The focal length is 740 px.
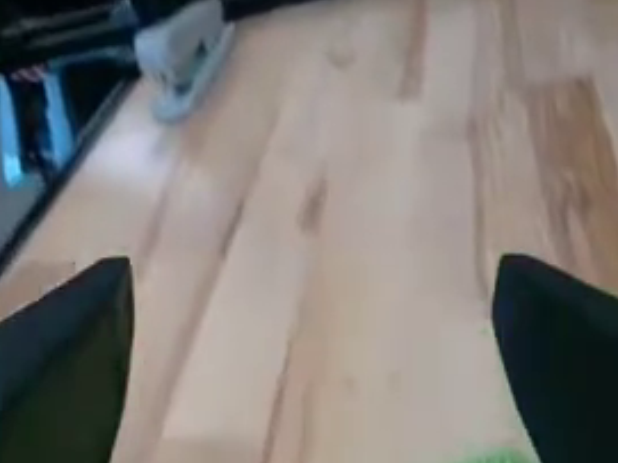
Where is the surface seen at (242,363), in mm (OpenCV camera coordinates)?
(-27, 52, 302)

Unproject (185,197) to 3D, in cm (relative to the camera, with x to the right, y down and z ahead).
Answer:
(-7.0, -2.0, 41.3)

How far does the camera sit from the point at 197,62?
0.53m

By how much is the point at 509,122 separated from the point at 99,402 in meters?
0.33

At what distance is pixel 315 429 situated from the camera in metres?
0.27

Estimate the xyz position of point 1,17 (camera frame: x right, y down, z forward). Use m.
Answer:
(-0.318, -0.221, 0.727)

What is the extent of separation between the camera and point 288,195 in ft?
1.26

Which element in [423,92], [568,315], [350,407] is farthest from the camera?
[423,92]

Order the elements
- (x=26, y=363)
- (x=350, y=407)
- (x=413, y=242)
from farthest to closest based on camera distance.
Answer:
(x=413, y=242) → (x=350, y=407) → (x=26, y=363)

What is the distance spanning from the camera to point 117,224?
1.355 feet

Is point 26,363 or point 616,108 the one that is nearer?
point 26,363

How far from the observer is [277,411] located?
0.28 m

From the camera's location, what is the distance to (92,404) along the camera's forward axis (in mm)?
84

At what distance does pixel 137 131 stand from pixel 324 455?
1.002 ft

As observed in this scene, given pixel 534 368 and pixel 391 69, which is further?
pixel 391 69

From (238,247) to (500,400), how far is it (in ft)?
0.50

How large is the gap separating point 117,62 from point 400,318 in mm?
413

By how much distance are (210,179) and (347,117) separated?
0.09m

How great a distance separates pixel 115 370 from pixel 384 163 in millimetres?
302

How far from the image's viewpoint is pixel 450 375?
270 mm

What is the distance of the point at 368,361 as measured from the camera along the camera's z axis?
28.5 cm

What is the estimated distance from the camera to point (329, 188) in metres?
0.38
